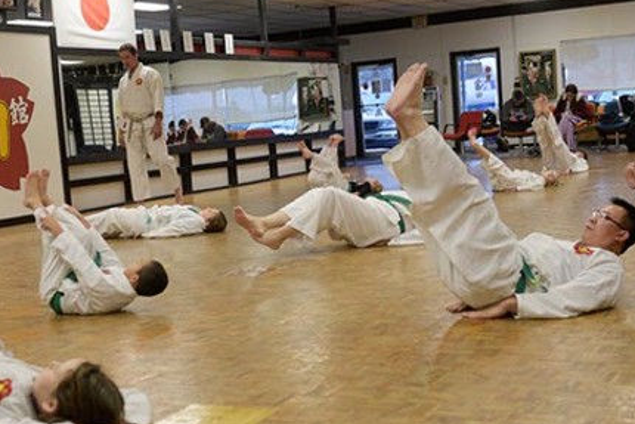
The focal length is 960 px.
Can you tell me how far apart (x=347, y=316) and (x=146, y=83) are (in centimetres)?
652

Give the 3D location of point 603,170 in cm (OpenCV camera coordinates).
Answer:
(351, -51, 1187)

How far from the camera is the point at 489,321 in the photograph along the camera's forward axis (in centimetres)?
382

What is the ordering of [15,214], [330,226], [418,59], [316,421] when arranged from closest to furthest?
1. [316,421]
2. [330,226]
3. [15,214]
4. [418,59]

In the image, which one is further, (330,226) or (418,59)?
(418,59)

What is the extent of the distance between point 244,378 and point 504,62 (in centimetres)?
1742

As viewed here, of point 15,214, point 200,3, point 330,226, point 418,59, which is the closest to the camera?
point 330,226

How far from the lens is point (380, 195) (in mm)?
6434

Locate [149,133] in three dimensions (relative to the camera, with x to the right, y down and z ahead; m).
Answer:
(-1.83, -0.85, 10.37)

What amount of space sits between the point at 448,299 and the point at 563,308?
66 cm

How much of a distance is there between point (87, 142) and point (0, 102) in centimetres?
348

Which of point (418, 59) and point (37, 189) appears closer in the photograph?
point (37, 189)

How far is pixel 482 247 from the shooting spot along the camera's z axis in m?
3.69

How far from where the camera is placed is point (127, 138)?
10401 mm

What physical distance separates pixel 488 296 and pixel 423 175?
1.91 ft

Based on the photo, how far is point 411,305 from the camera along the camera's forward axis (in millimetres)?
4302

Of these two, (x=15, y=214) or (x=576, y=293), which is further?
(x=15, y=214)

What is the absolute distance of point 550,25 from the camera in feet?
63.0

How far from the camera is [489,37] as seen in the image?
19787 mm

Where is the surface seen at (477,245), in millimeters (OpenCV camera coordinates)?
(615, 131, 3691)

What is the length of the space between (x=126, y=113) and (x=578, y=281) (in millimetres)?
7299

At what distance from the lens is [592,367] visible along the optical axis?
10.2 ft

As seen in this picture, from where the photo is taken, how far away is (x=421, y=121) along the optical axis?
3634mm
